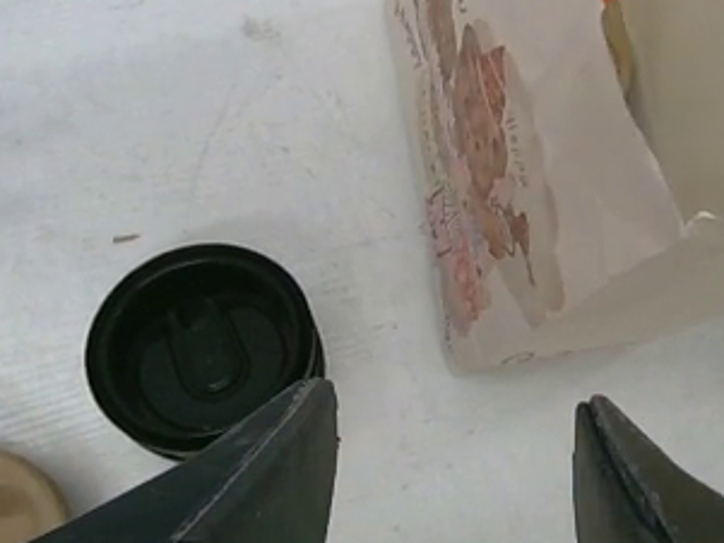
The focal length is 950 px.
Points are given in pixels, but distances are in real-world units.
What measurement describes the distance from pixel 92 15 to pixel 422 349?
23.8 cm

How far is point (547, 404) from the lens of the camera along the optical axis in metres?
0.48

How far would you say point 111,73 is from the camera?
496 millimetres

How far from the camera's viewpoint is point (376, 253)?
48.9cm

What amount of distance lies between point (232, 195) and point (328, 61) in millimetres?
89

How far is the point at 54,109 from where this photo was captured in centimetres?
49.0

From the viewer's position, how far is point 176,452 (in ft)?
1.23

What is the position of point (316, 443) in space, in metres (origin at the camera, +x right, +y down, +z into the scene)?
(-0.006, 0.025, 0.138)

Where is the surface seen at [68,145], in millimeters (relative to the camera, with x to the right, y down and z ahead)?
(-142, -62, 487)

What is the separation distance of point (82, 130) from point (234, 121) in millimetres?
73

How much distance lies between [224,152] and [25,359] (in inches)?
5.41

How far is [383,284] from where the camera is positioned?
486mm

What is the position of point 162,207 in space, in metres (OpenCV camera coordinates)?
(-0.097, -0.031, 0.484)

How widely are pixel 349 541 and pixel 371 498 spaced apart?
0.02 m

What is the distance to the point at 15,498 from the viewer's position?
1.325ft

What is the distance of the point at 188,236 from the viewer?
18.98 inches

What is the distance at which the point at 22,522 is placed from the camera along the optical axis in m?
0.41

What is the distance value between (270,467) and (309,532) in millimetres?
26

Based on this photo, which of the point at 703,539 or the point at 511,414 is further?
the point at 511,414
